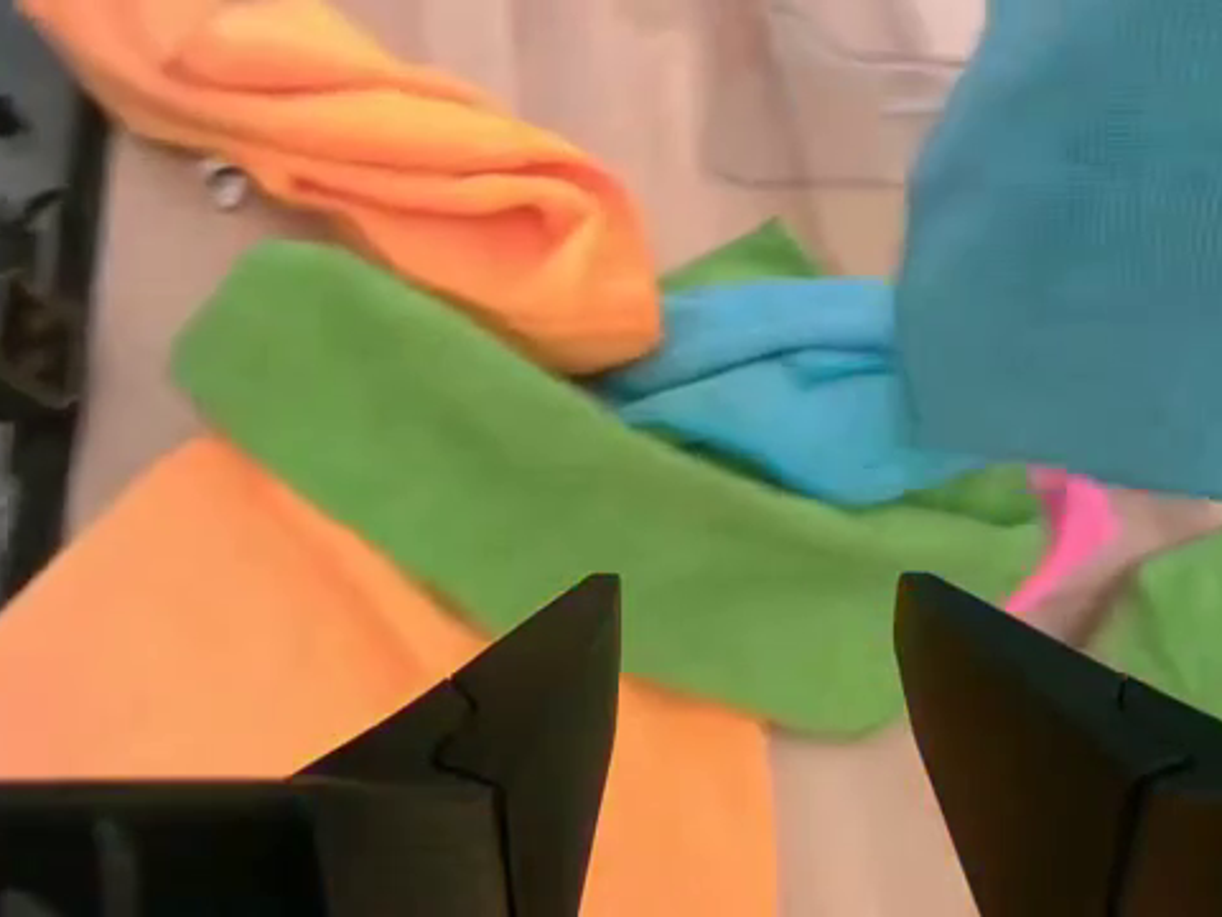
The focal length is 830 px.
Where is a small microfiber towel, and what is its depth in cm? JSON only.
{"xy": [255, 80], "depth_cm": 36.3}
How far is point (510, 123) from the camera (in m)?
0.375
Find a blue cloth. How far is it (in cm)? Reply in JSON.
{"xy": [765, 385], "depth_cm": 31.2}
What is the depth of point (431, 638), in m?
0.306
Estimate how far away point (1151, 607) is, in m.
0.327
